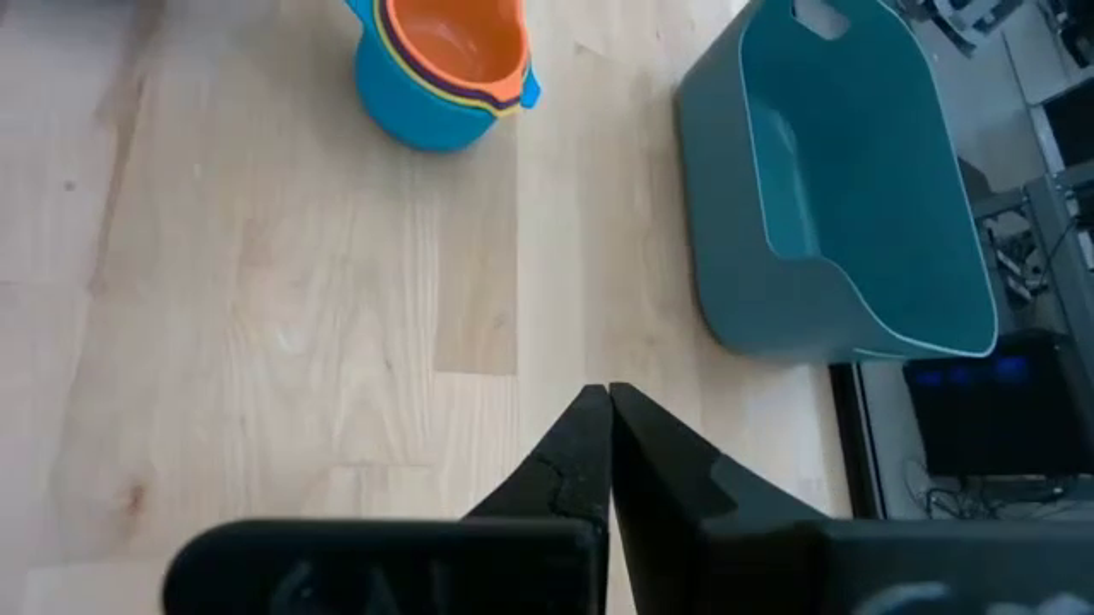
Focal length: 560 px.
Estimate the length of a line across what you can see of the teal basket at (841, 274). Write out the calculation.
Real size ≈ 20.7 cm
Edge pixels: (688, 199), (958, 168)
Size in pixels = √((958 - 688)² + (199 - 168)²) = 272 px
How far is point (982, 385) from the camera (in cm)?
199.5
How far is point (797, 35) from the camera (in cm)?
43.4
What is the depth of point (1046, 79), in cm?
409.1
